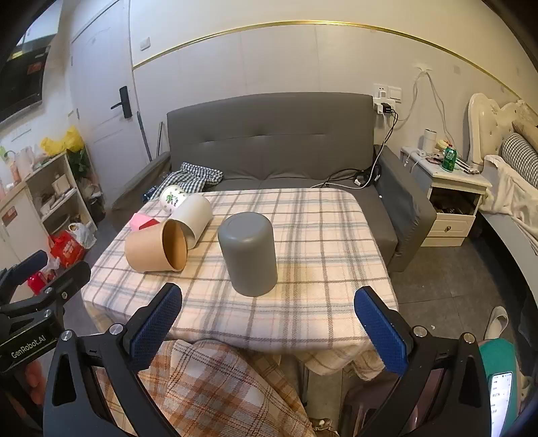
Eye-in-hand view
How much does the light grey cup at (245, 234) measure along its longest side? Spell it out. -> five inches
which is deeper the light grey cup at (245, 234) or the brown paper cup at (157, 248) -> the brown paper cup
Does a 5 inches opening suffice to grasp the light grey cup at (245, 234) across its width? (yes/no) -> yes
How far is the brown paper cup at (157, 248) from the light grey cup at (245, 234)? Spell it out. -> six inches
